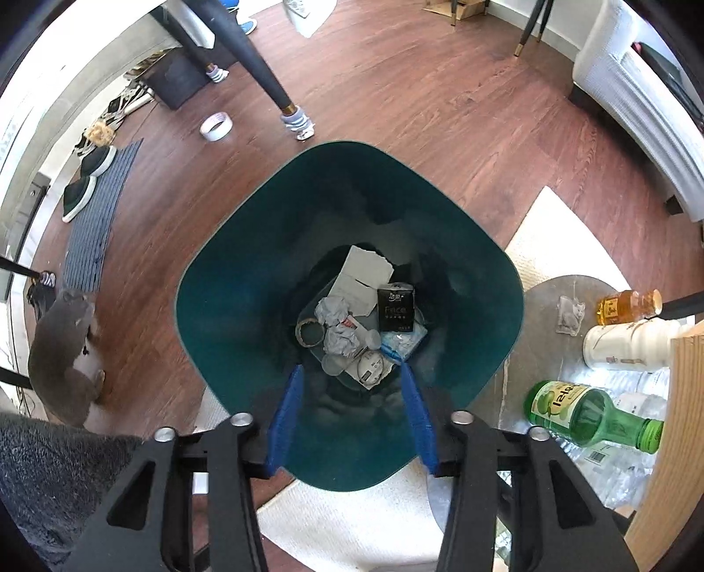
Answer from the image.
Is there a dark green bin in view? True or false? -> true
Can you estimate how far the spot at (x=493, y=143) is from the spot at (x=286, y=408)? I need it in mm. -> 662
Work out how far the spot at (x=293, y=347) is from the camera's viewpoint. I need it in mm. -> 428
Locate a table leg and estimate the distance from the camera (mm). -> (x=273, y=88), 377 mm
